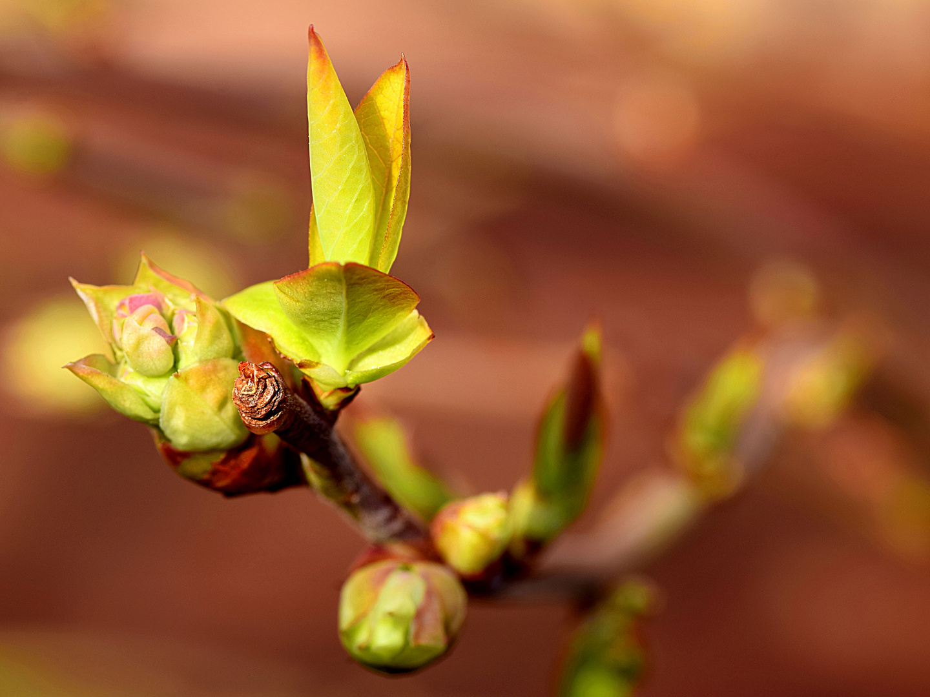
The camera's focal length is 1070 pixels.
Report the depth value at the reddish brown stem segment at column 321, row 454. (Unit: mm) Don't use digits.
ninety-four millimetres

Any idea how far the reddish brown stem segment at column 321, row 454 is from the bud cluster at column 166, row 359 in mm? Don't use digits.
sixteen millimetres

Camera-to-point at column 565, row 503 range in mm? Don't use digits.
one hundred twenty-four millimetres

